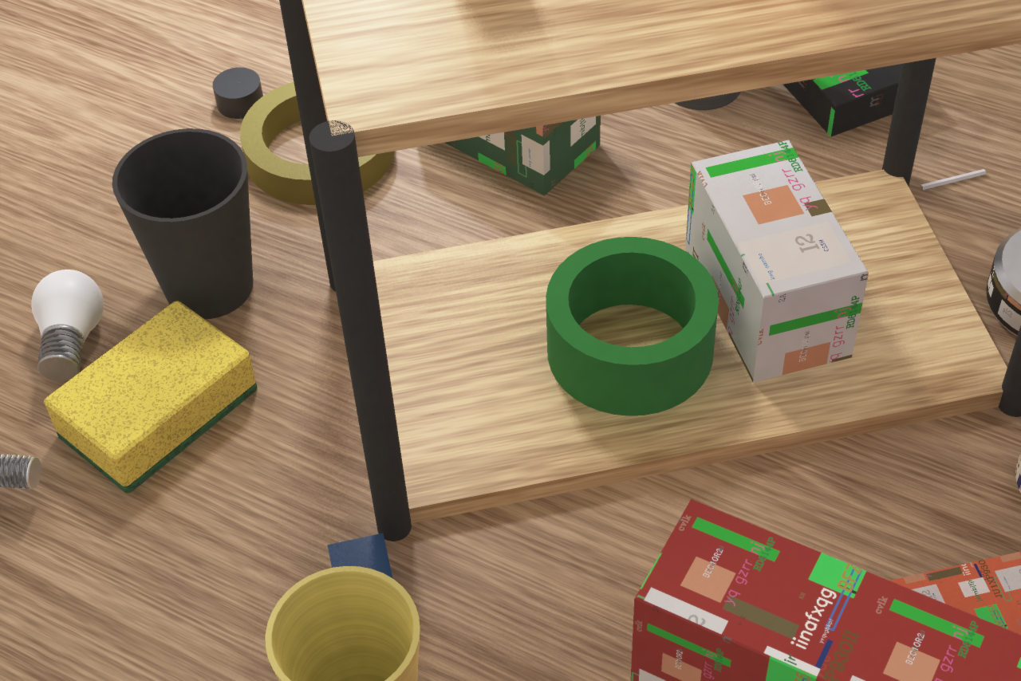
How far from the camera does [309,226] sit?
43.13 inches

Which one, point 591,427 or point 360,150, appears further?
point 591,427

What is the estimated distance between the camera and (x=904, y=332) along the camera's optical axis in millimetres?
996

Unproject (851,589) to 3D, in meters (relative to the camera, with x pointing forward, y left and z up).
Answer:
(0.654, -0.139, -0.102)

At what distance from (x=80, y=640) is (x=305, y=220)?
1.113 feet

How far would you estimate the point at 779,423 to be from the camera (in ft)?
3.13

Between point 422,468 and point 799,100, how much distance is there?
0.42 meters

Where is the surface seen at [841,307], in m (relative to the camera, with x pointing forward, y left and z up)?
(0.942, -0.194, 0.019)

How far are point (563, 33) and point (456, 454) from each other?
0.980 feet

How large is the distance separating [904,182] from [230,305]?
1.498ft

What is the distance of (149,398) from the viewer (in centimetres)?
95.4

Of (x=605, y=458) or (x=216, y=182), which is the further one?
(x=216, y=182)

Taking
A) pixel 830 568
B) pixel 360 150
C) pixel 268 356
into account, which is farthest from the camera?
pixel 268 356

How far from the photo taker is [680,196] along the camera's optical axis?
110.2 cm

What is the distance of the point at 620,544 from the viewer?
3.018 feet

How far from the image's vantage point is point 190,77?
1202 mm

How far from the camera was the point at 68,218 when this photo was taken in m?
1.11
